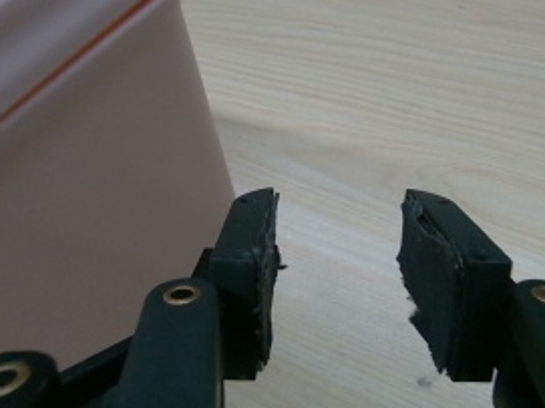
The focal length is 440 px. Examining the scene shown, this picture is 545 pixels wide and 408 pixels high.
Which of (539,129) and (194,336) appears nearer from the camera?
(194,336)

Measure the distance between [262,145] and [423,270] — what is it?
184 millimetres

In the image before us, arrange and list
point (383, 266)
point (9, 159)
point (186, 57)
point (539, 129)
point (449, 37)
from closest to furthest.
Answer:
1. point (9, 159)
2. point (186, 57)
3. point (383, 266)
4. point (539, 129)
5. point (449, 37)

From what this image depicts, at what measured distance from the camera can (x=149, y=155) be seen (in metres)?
0.138

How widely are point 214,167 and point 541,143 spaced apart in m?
0.183

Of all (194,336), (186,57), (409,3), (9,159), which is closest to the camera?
(194,336)

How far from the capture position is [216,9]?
1.182ft

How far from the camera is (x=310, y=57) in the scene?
1.002ft

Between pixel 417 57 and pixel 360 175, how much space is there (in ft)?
0.374

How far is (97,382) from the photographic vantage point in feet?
0.216

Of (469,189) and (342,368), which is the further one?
(469,189)

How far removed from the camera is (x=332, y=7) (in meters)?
0.343

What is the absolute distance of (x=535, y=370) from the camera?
0.057m

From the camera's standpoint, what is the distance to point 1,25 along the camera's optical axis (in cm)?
9.0

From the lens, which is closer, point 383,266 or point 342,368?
point 342,368

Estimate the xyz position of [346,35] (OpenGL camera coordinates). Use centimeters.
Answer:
(5.5, 12.5, -31.7)

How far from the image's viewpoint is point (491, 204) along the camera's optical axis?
21.3 cm

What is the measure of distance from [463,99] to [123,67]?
216mm

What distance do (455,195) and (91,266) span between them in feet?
0.568

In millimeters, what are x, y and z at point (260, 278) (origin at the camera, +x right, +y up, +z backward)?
(-2, -13, -76)

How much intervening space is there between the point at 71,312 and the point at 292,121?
17.5cm

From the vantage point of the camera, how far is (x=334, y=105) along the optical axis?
273 millimetres

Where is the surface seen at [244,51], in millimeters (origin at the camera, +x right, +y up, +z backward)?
(-20, 112, -319)
